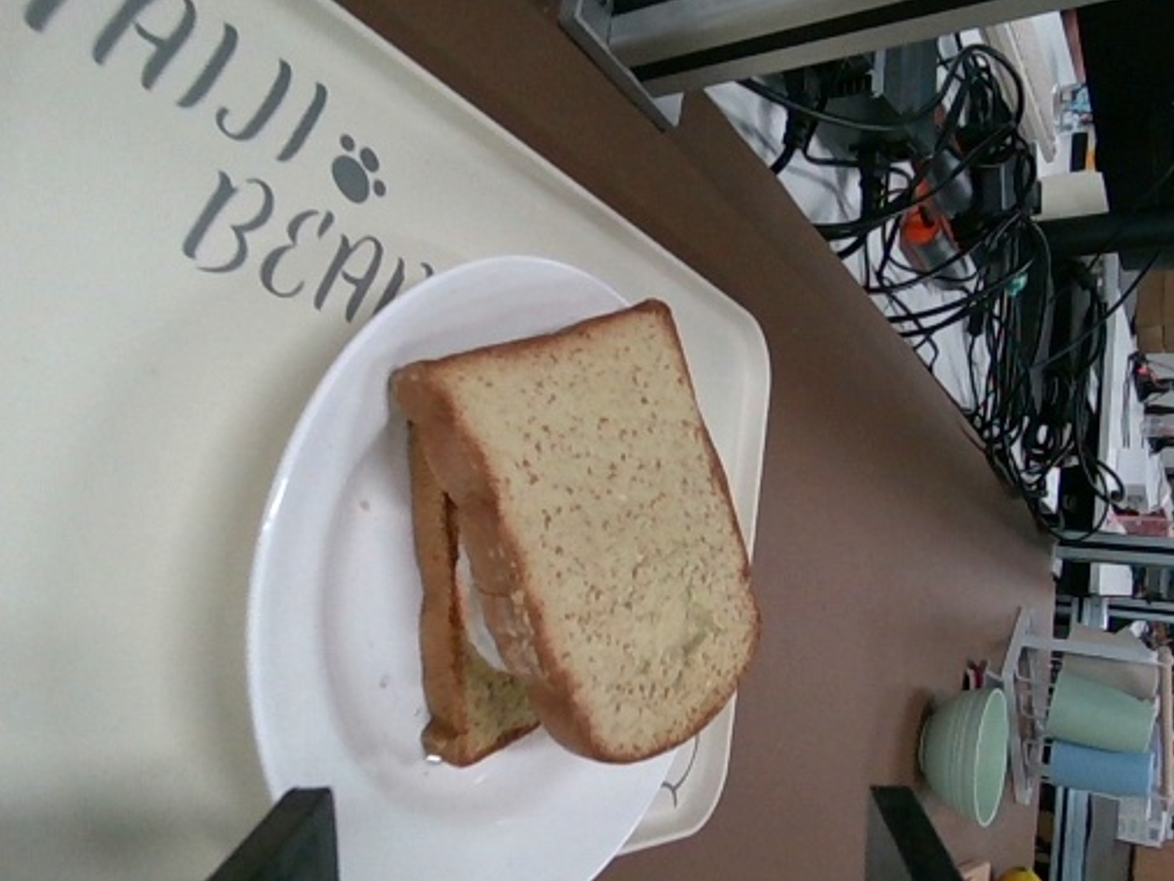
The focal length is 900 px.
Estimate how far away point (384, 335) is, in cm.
26.7
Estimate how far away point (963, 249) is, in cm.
77.6
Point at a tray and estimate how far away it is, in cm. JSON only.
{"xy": [180, 175], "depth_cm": 22.7}
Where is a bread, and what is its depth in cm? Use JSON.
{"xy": [563, 438], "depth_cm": 28.7}
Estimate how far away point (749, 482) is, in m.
0.494
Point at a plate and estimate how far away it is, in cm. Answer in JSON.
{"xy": [454, 856], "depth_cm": 30.8}
